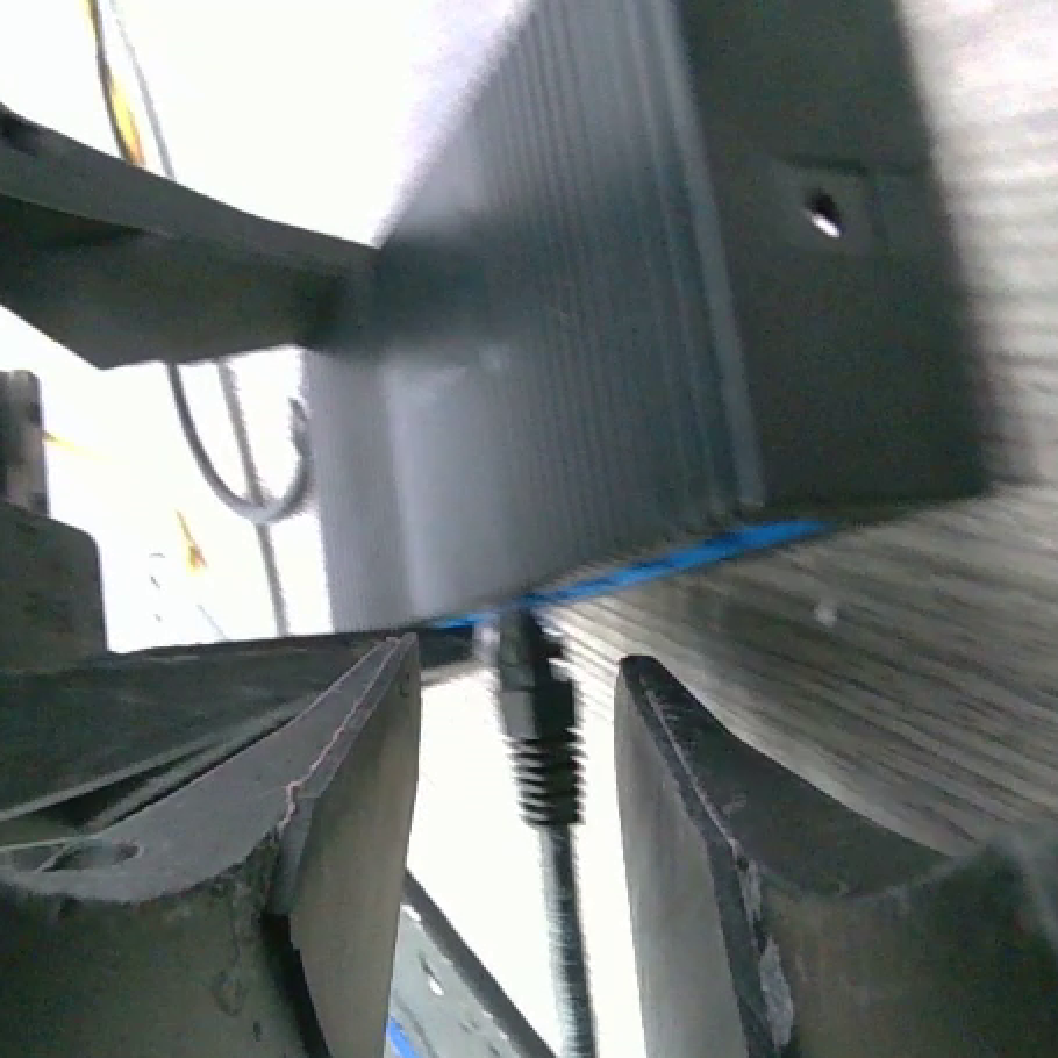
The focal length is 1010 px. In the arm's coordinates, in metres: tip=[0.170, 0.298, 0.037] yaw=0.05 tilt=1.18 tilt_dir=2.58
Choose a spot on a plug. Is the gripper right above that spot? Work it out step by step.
Plug: pixel (538, 717)
Spot straight below the gripper: (506, 675)
Error right in the image ≈ 0.004 m
Error up in the image ≈ -0.006 m
Image right, in the arm's axes = (cos(yaw), sin(yaw)) = (cos(0.05), sin(0.05)) = (0.999, 0.050)
Image up, in the arm's axes = (-sin(yaw), cos(yaw)) = (-0.050, 0.999)
Move = error right × image right + error up × image up = 0.004 × (0.999, 0.050) + (-0.006) × (-0.050, 0.999) = (0.004, -0.006) m
New position = tip + move = (0.170, 0.298) + (0.004, -0.006) = (0.174, 0.292) m
Distance to move = √(0.004² + (-0.006)²) = 0.007 m
Lined up (within 0.02 m)? 0.007 < 0.02, so yes
